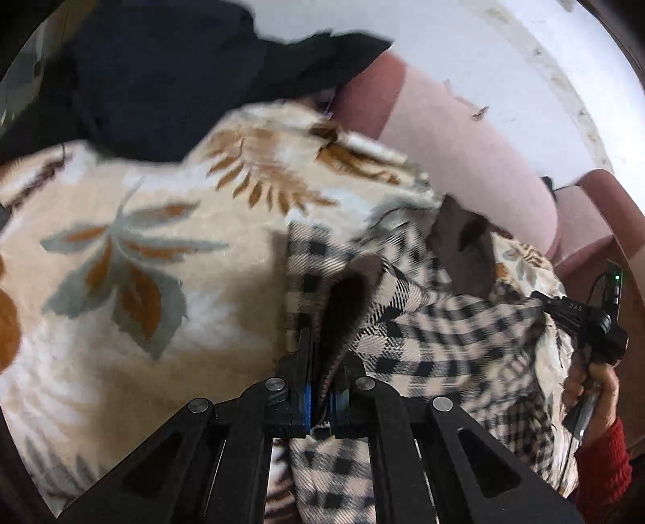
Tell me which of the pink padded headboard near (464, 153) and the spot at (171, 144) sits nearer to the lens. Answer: spot at (171, 144)
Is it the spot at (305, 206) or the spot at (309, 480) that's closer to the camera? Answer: spot at (309, 480)
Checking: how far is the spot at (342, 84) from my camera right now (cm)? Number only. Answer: 37.5
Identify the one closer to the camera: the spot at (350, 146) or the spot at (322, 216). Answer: spot at (322, 216)
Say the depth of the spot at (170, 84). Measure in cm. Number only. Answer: 16.4
